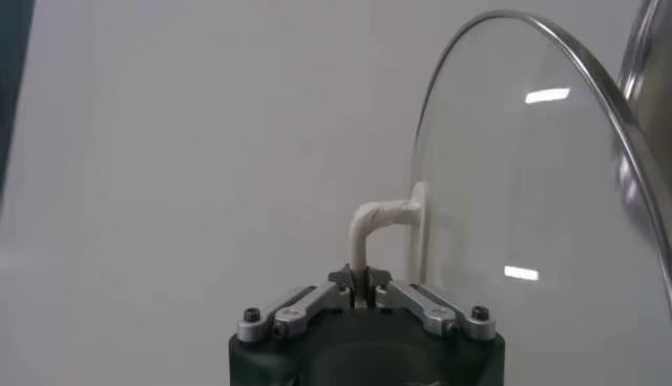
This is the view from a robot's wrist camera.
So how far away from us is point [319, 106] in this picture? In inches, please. approx. 23.6 inches
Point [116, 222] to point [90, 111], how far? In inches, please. approx. 8.3 inches
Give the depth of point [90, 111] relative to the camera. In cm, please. approx. 63.0 centimetres
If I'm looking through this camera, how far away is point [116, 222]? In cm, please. approx. 61.4 centimetres
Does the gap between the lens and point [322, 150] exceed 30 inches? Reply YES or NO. NO
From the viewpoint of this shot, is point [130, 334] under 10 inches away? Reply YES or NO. NO
